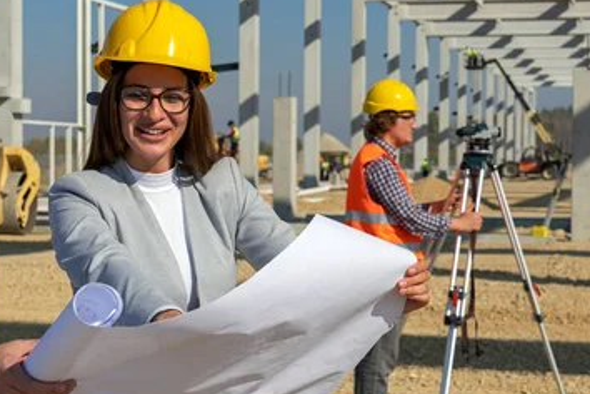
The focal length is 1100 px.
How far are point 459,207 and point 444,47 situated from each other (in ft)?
93.5

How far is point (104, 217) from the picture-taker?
2.26 m

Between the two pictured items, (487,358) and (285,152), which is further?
(285,152)

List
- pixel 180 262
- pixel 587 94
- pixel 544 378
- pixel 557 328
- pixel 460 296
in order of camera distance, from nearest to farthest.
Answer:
pixel 180 262 < pixel 460 296 < pixel 544 378 < pixel 557 328 < pixel 587 94

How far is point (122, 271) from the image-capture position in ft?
6.84

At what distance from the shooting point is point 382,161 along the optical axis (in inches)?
207

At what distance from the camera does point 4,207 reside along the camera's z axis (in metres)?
15.4

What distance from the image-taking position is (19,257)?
1303 centimetres

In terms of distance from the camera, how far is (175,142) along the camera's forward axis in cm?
239

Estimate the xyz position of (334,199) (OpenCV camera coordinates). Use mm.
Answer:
(923, 60, 26051)

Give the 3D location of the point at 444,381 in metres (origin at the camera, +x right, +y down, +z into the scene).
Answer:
(0.71, 0.87, 5.23)

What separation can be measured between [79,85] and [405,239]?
1517 cm

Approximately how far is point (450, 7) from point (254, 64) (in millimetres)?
10331

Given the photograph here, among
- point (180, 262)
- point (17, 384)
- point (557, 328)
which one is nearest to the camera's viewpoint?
point (17, 384)

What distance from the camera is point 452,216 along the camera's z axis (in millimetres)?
5404

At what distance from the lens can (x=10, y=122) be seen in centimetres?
1384

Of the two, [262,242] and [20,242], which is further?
[20,242]

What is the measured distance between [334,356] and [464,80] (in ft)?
120

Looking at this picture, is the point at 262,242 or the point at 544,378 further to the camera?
the point at 544,378

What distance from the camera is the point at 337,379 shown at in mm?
2169

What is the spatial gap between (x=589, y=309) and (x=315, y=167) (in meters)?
14.7

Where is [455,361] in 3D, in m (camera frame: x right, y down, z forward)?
(1.09, 1.12, 7.51)

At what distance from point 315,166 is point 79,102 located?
597 centimetres
